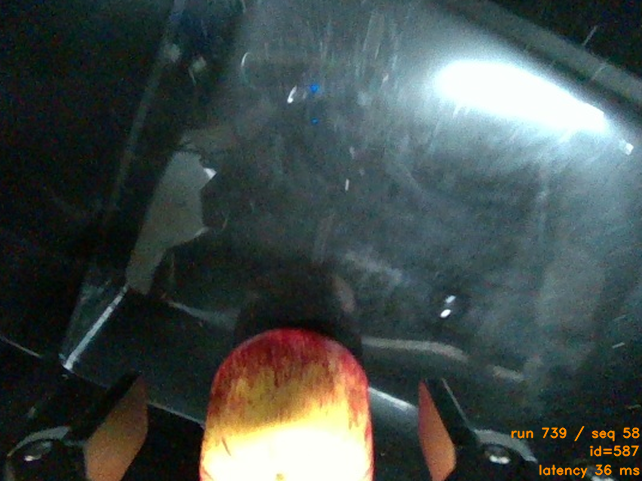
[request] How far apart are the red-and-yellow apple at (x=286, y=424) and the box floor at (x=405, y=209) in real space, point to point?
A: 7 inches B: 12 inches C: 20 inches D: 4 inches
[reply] D
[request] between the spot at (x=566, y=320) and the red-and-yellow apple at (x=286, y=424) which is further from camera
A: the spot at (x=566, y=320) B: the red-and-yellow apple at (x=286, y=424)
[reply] A
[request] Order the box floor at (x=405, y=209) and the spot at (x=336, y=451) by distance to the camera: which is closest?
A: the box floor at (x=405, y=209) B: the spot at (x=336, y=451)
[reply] B
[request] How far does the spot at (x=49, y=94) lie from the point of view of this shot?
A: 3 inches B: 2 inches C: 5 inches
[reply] C
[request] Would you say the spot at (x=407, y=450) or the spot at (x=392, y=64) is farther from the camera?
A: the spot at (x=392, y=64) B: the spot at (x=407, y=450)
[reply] B
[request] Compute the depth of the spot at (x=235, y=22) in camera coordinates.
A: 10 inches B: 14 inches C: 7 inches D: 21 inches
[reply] C
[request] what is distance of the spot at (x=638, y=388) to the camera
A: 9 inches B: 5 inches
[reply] A
